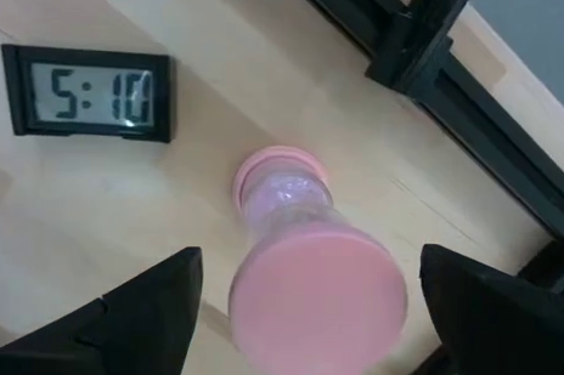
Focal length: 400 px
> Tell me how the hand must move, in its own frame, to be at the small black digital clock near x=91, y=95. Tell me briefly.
Move 87 millimetres left, 39 millimetres up and 67 millimetres forward.
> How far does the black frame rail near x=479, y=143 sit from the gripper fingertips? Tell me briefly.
Distance is 111 millimetres.
